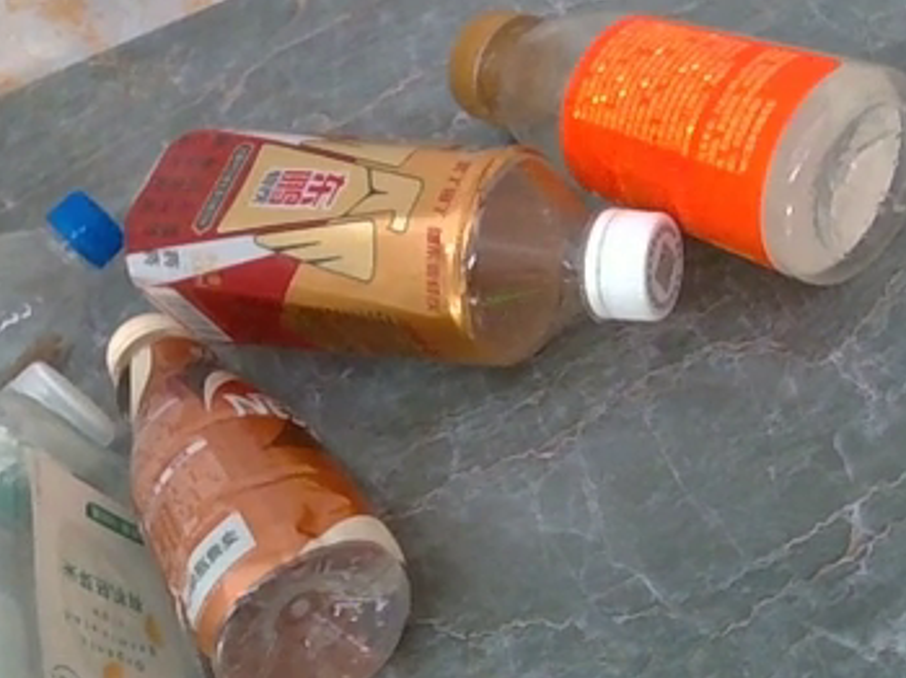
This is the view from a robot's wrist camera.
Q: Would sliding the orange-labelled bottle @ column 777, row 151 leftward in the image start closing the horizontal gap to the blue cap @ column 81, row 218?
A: Yes.
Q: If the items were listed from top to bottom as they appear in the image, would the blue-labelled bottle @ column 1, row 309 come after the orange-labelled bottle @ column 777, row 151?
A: Yes.
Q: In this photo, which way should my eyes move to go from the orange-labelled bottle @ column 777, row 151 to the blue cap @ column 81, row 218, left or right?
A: Left.
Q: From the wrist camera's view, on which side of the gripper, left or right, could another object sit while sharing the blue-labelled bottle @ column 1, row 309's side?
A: Left.
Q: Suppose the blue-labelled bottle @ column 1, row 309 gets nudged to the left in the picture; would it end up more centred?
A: No.
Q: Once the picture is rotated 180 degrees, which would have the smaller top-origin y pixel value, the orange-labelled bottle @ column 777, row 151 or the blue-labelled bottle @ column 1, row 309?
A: The blue-labelled bottle.
